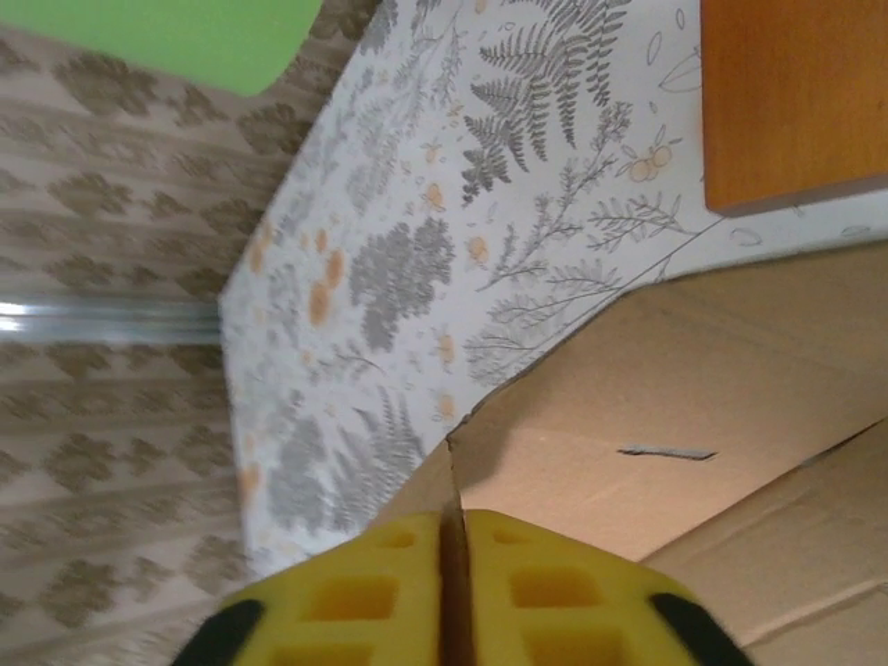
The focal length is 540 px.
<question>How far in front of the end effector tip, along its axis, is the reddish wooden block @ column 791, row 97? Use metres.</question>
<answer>Around 0.109 metres forward.</answer>
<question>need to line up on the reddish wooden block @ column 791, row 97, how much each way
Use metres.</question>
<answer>Correction is 0.105 metres right and 0.067 metres up.</answer>
